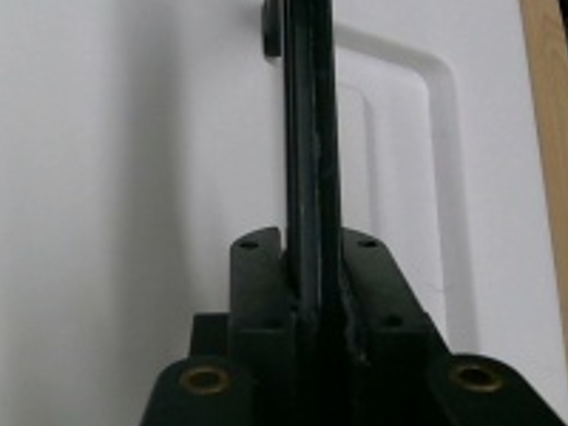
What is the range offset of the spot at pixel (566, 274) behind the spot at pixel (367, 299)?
Estimated 0.353 m.
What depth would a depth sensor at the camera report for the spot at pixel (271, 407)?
About 0.078 m from the camera.
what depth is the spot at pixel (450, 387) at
The depth is 0.070 m.
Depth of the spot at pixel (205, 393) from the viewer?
Roughly 0.068 m from the viewpoint.
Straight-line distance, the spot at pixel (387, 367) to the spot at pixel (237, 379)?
The distance is about 0.019 m.
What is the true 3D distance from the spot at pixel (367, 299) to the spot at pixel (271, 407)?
Best guess: 0.020 m.
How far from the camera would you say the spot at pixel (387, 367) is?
Looks like 0.077 m.
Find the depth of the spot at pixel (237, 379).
Maybe 0.070 m.
